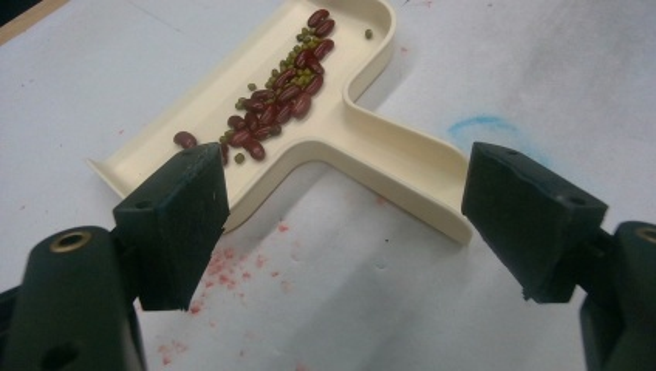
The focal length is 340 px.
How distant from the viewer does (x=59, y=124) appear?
0.228 meters

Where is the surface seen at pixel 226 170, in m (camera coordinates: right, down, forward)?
(-0.054, -0.008, 0.178)

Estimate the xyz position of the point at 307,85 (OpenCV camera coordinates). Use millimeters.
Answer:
(-12, -57, 192)

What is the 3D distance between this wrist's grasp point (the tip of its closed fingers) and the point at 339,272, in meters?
0.052

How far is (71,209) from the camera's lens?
0.615ft

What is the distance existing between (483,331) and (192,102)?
19.8 centimetres

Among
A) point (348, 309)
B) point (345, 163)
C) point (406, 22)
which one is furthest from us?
point (406, 22)

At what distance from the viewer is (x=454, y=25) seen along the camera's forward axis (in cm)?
19.9

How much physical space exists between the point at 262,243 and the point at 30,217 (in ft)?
0.480

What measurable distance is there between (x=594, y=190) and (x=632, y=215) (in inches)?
0.57

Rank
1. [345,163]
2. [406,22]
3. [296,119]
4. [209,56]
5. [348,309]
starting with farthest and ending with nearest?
[209,56] → [406,22] → [296,119] → [345,163] → [348,309]

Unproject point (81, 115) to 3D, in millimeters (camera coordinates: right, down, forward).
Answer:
(-169, -49, 228)

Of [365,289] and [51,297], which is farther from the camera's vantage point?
[365,289]

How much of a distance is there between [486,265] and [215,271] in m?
0.114

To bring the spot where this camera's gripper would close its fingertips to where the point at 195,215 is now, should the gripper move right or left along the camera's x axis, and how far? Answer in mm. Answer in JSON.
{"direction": "left", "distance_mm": 38}

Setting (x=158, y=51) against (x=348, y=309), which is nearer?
(x=348, y=309)

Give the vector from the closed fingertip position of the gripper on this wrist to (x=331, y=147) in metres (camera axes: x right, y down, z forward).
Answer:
(-0.003, -0.013, 0.049)

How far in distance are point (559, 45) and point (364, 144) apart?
4.60 inches

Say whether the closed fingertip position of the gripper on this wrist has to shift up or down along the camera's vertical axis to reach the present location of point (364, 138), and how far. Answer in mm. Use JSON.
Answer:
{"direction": "up", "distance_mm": 19}

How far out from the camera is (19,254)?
0.588ft

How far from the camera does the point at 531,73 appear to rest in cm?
17.0

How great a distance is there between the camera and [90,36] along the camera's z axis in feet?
0.914

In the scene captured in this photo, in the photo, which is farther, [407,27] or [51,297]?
[407,27]

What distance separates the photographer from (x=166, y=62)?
239 millimetres

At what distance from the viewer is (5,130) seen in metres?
0.237

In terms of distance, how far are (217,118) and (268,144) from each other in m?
0.042

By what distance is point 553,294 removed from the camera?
0.253 feet
